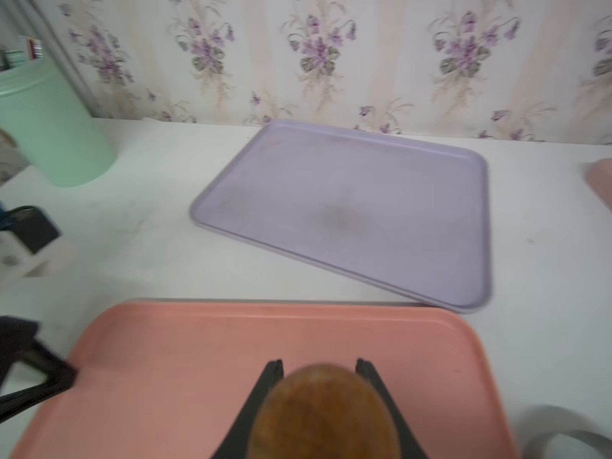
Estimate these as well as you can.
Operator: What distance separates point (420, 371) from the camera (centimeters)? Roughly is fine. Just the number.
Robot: 22
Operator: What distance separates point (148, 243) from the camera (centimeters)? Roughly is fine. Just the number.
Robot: 35
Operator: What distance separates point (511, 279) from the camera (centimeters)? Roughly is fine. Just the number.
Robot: 27
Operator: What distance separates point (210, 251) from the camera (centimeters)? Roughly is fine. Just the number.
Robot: 33
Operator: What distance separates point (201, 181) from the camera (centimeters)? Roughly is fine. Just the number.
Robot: 42
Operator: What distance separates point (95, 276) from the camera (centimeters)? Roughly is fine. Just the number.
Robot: 32
